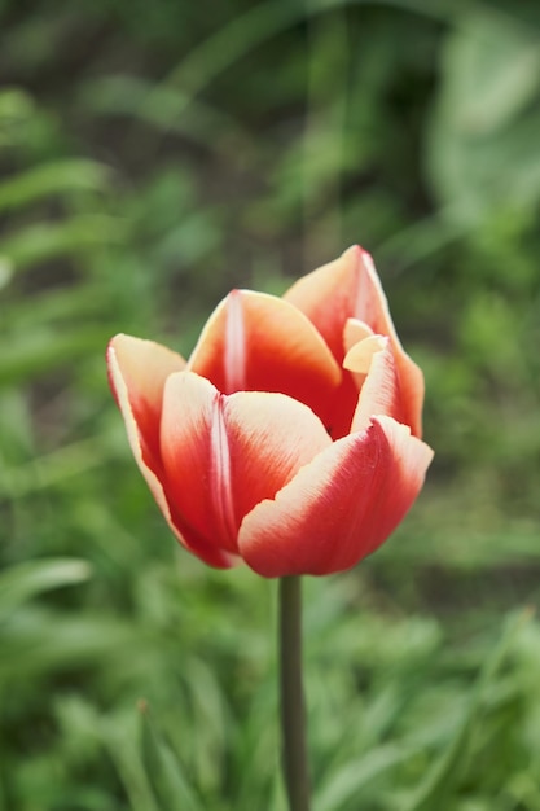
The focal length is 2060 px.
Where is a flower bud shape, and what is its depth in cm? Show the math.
Position in the image: (281, 425)
Edge pixels: (159, 505), (400, 345)
Apparent span = sqrt((400 - 159)^2 + (505 - 345)^2) = 289 px
Physical span ≈ 5.3 cm
Depth = focal length * physical span / apparent span = 2060 * 5.3 / 289 = 37.8 cm
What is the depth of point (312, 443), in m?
0.366
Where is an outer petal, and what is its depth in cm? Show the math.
Position in the image: (144, 425)
Edge pixels: (123, 334), (206, 562)
Apparent span = sqrt((206 - 123)^2 + (562 - 334)^2) = 243 px
Physical span ≈ 4.5 cm
Depth = focal length * physical span / apparent span = 2060 * 4.5 / 243 = 38.1 cm
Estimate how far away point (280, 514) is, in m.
0.364
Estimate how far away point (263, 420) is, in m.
0.366
